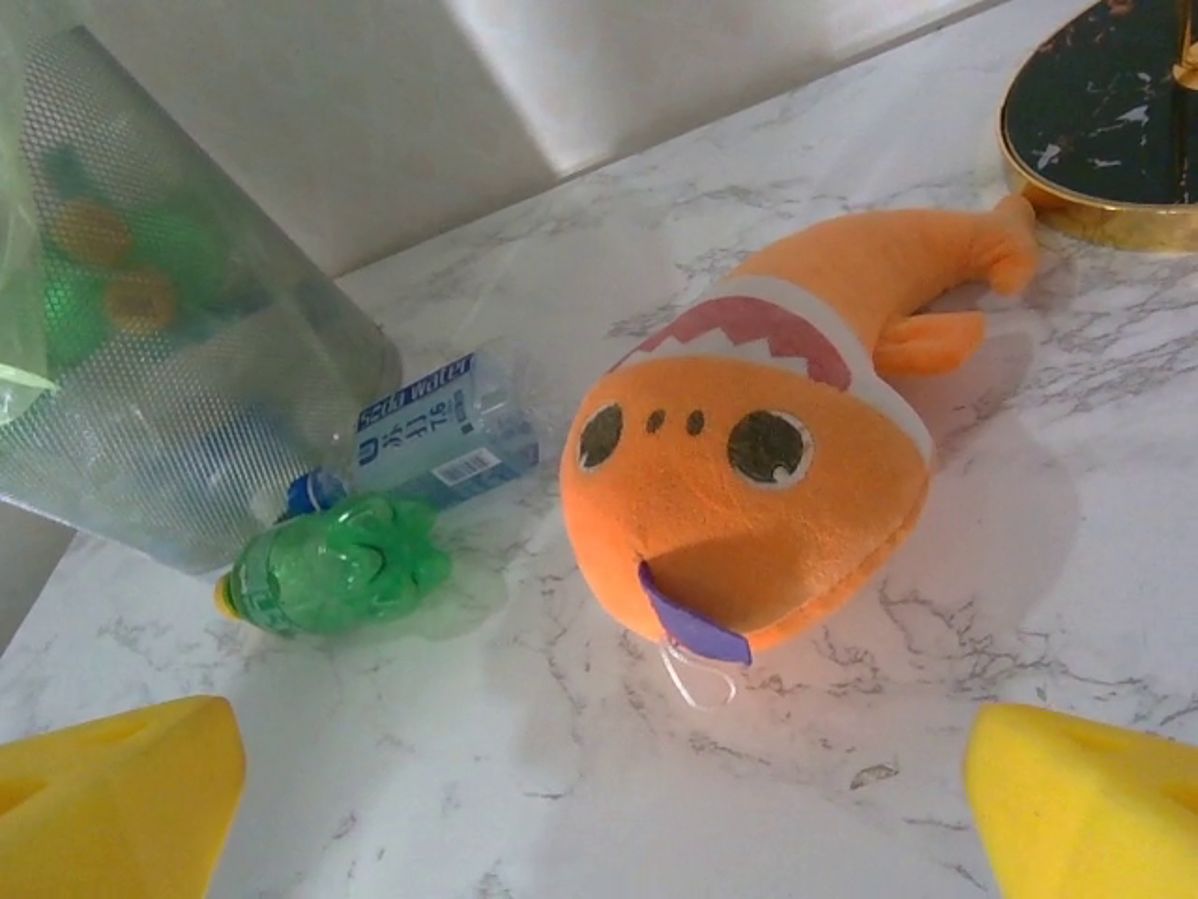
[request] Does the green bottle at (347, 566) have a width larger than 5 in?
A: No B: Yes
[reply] A
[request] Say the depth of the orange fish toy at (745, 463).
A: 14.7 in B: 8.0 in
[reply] B
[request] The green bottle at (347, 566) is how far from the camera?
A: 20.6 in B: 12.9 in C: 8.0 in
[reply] B
